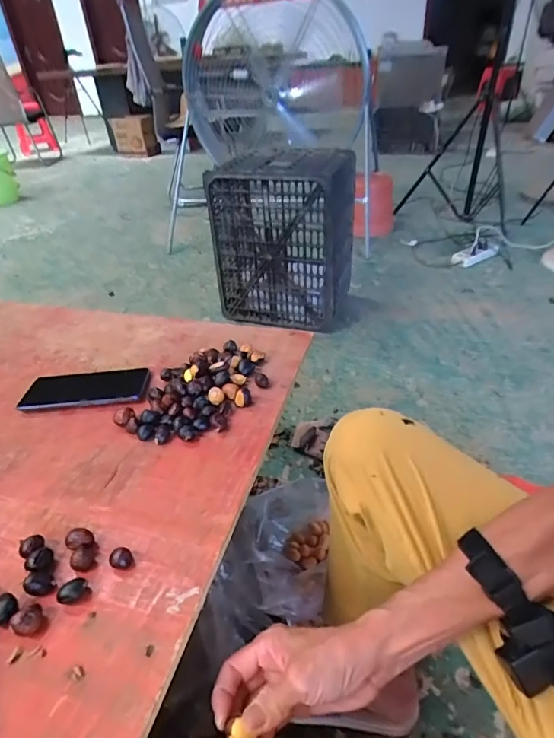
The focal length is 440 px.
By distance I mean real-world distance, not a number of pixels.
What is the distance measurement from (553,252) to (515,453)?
1.271 meters

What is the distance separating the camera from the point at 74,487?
47.6 centimetres

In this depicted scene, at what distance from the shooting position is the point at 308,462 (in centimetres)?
102.0

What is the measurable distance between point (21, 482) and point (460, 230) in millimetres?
2313

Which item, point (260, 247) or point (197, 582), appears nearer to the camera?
point (197, 582)

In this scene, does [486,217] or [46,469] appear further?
[486,217]

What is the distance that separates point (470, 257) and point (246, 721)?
1.981 meters

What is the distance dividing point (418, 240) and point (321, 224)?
103.9cm

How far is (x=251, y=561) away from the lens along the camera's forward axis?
660 millimetres

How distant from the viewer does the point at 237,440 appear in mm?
519

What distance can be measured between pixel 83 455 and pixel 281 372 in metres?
0.275

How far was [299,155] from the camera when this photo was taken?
1.348 m

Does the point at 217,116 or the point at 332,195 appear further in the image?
the point at 217,116

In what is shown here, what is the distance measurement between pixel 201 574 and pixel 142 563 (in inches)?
2.30

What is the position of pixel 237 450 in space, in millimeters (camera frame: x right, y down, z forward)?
(-45, 93, 507)

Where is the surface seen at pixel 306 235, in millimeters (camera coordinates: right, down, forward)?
(87, -396, 1309)

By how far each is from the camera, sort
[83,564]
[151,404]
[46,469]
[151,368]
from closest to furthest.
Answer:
[83,564] → [46,469] → [151,404] → [151,368]

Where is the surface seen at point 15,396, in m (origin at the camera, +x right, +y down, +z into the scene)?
(-0.367, 0.038, 0.620)

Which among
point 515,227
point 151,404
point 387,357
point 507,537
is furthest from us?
point 515,227

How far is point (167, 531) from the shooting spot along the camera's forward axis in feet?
1.400

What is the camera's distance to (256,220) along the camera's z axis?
4.363 ft

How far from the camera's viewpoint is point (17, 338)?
749 mm

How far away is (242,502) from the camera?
44.4 centimetres
